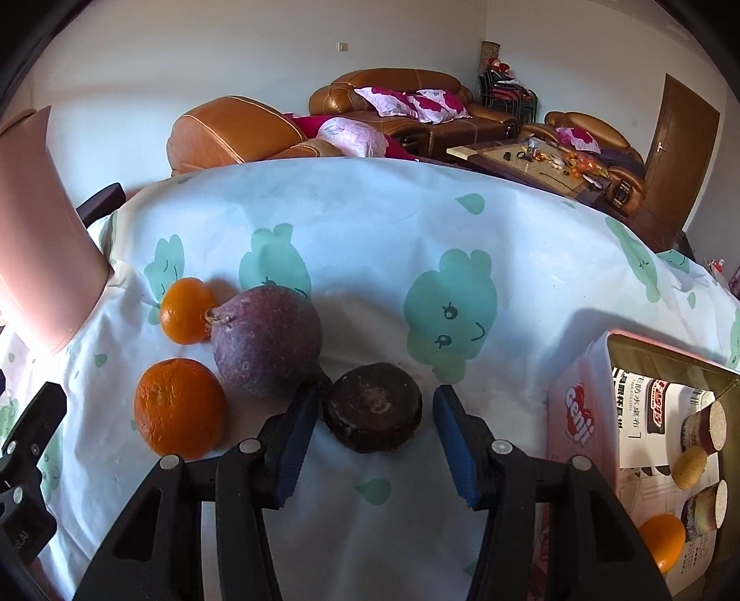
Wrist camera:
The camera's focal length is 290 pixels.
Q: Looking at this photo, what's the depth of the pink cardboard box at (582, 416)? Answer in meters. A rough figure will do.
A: It's 0.09 m away.
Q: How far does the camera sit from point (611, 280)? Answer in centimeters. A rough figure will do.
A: Maybe 10 cm.
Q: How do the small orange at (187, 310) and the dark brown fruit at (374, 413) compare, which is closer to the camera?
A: The dark brown fruit.
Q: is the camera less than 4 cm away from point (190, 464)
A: no
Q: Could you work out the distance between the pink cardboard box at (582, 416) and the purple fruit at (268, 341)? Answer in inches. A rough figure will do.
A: 5 in or so.
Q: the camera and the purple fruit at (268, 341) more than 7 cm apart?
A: yes
